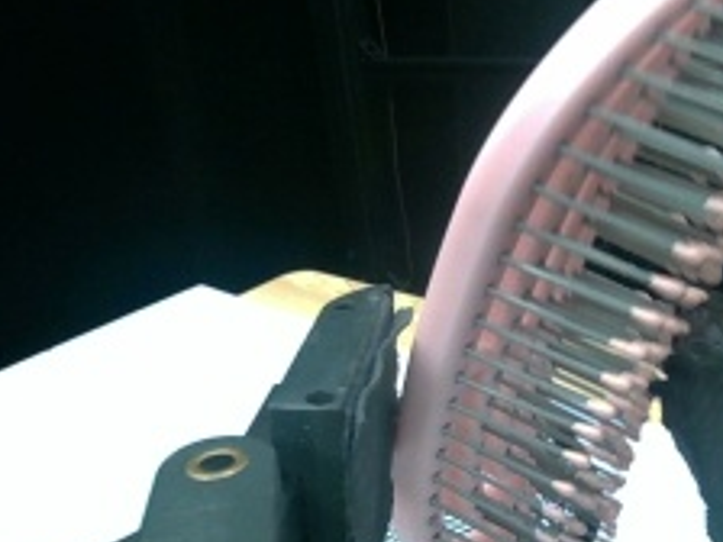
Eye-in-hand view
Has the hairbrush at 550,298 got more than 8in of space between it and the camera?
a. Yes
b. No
b
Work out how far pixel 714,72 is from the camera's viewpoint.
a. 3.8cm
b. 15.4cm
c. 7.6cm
c
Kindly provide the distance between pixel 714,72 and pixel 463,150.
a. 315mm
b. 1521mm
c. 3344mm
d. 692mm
b
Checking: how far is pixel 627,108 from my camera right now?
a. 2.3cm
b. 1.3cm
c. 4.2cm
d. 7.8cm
d
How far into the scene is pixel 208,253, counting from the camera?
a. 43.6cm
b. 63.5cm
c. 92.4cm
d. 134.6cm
d
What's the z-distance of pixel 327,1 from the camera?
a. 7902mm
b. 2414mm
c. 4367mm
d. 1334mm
d
